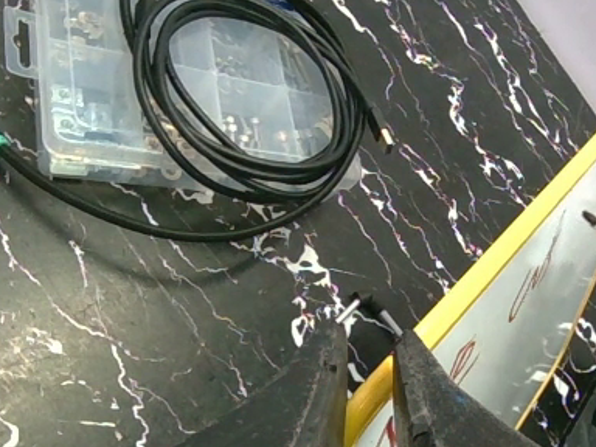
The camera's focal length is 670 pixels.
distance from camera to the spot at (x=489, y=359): 23 centimetres.
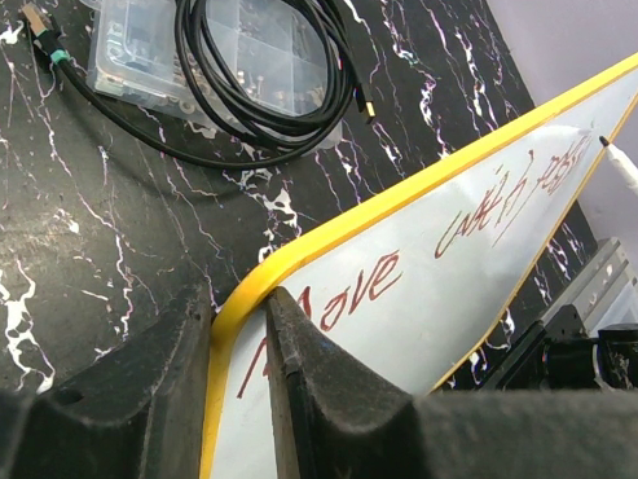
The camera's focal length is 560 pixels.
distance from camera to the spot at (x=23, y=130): 32 centimetres.
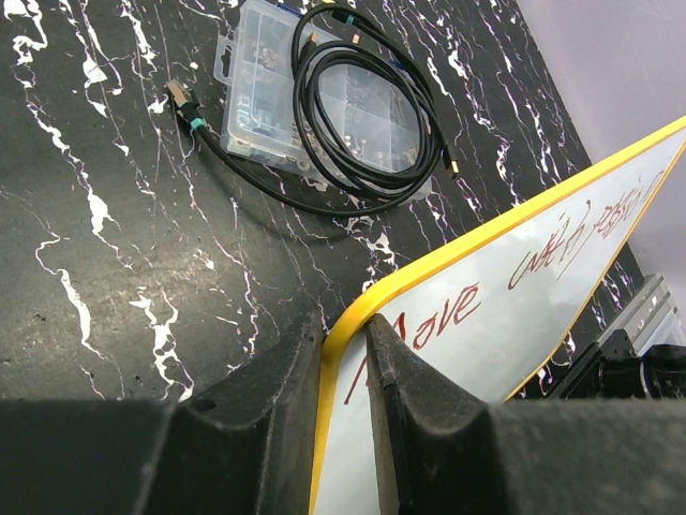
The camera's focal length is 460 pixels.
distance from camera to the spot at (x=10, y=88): 31 centimetres.
